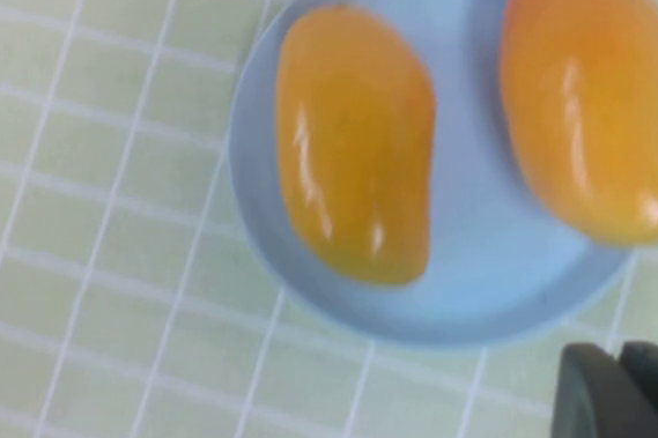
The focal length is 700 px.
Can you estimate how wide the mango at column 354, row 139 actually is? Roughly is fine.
6 centimeters
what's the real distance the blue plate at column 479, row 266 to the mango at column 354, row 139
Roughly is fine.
9 centimeters
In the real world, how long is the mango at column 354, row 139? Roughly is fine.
11 centimeters
